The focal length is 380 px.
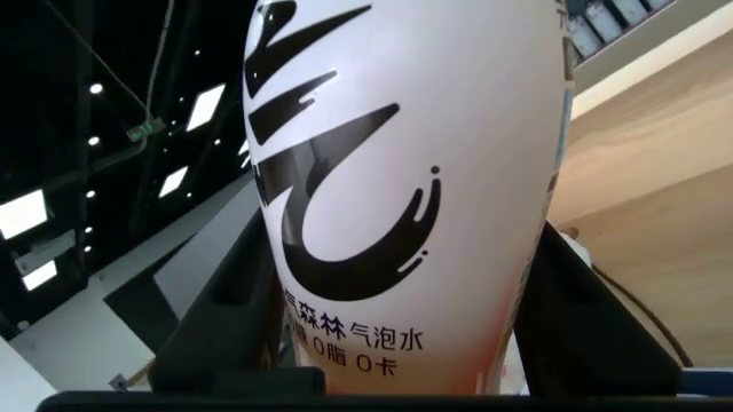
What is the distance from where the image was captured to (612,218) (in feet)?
1.57

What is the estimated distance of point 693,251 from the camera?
0.38 metres

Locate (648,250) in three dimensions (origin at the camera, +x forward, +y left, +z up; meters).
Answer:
(0.417, -0.318, -0.048)

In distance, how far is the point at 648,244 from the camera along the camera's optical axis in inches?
16.60

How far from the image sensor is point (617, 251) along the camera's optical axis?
44.5cm

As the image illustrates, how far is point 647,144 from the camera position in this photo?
0.42m

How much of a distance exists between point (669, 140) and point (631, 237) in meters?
0.12

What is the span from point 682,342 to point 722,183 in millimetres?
194

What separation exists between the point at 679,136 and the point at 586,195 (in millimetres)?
118

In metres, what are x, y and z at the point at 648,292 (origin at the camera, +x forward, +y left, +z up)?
(0.381, -0.291, -0.088)

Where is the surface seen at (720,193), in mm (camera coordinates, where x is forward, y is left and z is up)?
(399, -382, 15)

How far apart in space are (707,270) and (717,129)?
144 millimetres

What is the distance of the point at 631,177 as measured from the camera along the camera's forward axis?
44.6 cm

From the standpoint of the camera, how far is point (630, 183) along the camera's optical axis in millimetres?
450

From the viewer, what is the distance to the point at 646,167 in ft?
1.41

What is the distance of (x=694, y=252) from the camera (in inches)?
14.92
